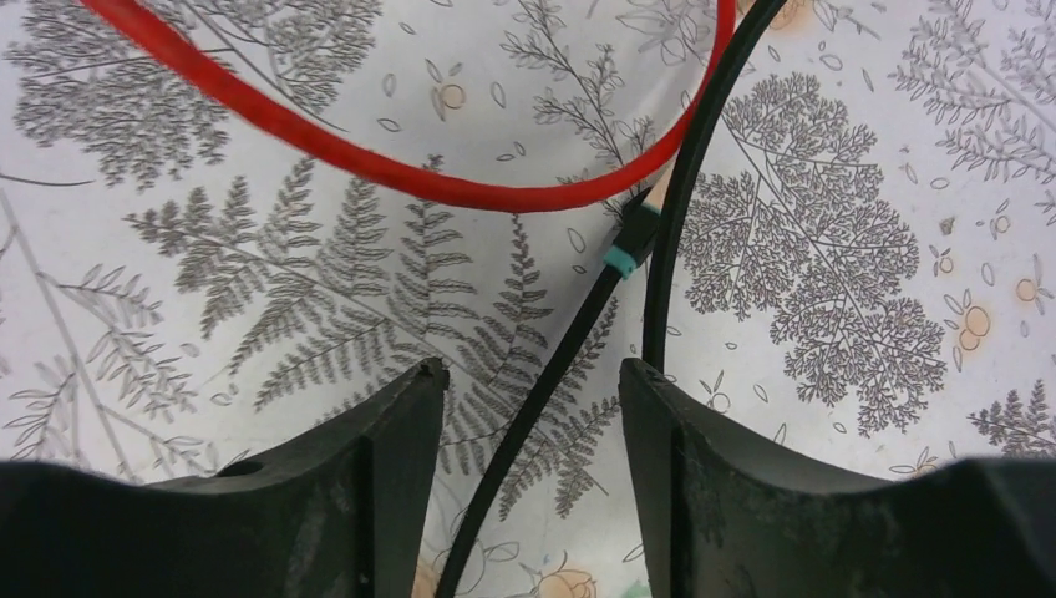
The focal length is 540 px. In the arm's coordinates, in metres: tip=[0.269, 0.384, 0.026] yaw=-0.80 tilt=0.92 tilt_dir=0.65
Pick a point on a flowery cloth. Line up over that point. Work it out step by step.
Flowery cloth: pixel (232, 283)
Spot straight below the gripper: (521, 365)
Gap right in the picture ~ -0.086 m
Gap up in the picture ~ 0.025 m
Picture right, in the arm's axes = (cos(yaw), sin(yaw)) = (cos(-0.80), sin(-0.80)) = (0.697, -0.717)
Picture up, in the arm's axes = (-sin(yaw), cos(yaw)) = (0.717, 0.697)
Move = gap right * picture right + gap up * picture up = -0.086 * (0.697, -0.717) + 0.025 * (0.717, 0.697) = (-0.042, 0.079) m
Goal = tip + move = (0.269, 0.384) + (-0.042, 0.079) = (0.227, 0.463) m
Length of the move = sqrt((-0.042)**2 + 0.079**2) = 0.089 m
Already lined up (within 0.02 m)? 0.089 >= 0.02, so no
